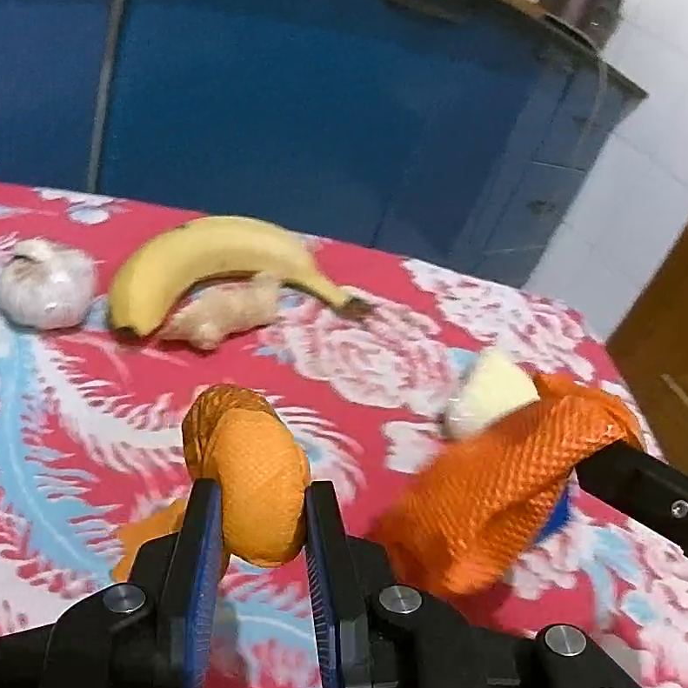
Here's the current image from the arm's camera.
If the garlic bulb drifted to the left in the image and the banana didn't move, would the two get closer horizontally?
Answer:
no
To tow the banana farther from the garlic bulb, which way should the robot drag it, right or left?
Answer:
right
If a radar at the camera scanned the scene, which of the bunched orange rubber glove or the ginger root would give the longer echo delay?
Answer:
the ginger root
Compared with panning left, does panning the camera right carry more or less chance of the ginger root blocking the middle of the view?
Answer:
less
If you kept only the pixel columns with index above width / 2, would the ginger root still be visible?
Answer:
no
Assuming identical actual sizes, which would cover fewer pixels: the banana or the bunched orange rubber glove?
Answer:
the banana
